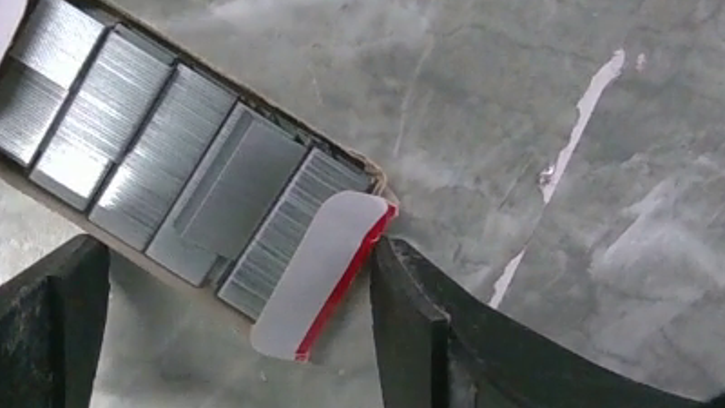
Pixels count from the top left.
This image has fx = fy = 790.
will need to grip the short silvery metal strip at (149, 178), how wide is it
A rough figure will do. -> 0.01m.
What size is the short silvery metal strip at (149, 178) along its longest edge? A rough figure will do. -> 0.03m.
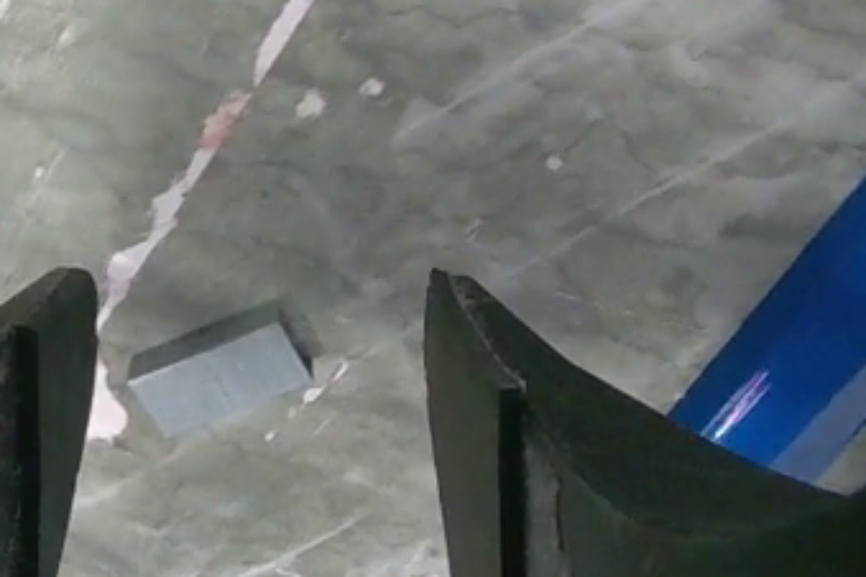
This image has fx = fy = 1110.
What size is the short silvery-grey staple block along its longest edge? A rough figure will do. -> 0.03m.
